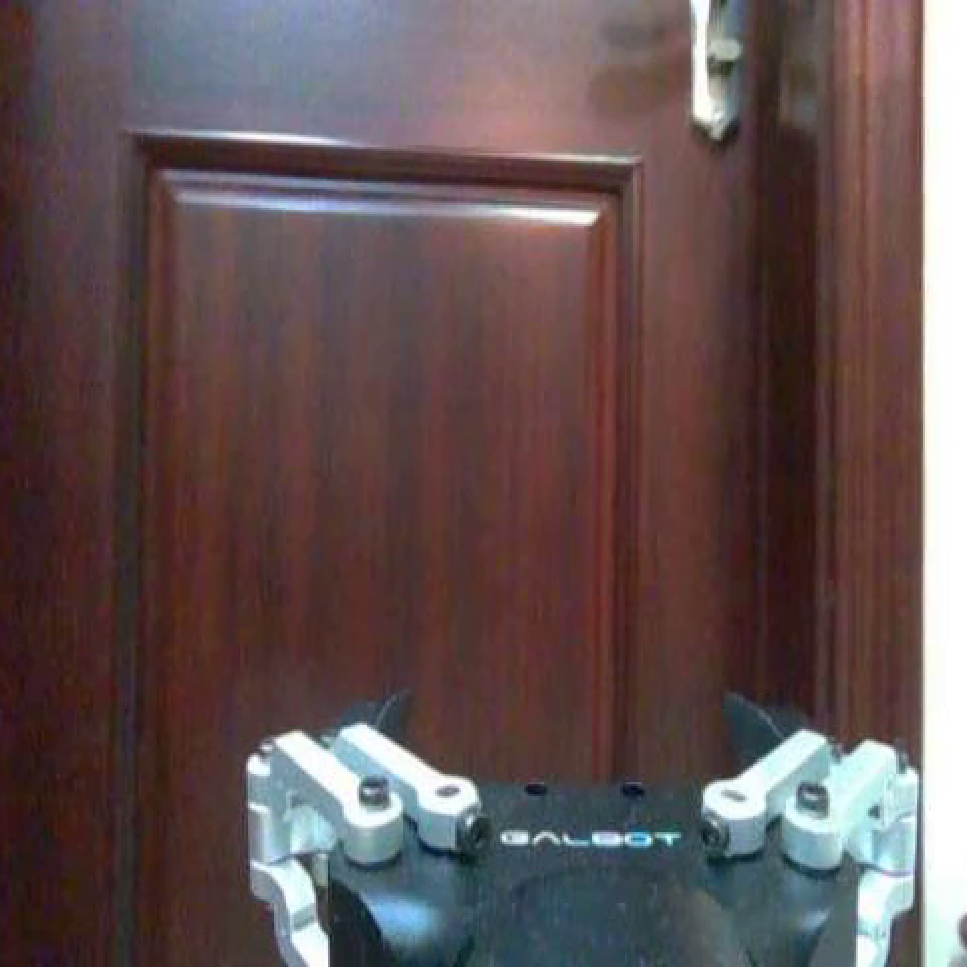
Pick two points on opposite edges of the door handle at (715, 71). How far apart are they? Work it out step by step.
Real span ~ 4.6 cm
Edges: (692, 71), (742, 71)
Apparent span = 742 - 692 = 50 px
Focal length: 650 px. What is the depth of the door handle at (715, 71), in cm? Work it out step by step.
Depth = focal length * real span / apparent span = 650 * 4.6 / 50 = 59.8 cm
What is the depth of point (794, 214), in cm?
56.0
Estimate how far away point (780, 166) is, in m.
0.58
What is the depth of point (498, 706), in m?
0.59
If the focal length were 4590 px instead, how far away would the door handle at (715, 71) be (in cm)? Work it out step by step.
Depth = focal length * real span / apparent span = 4590 * 4.6 / 50 = 422.3 cm
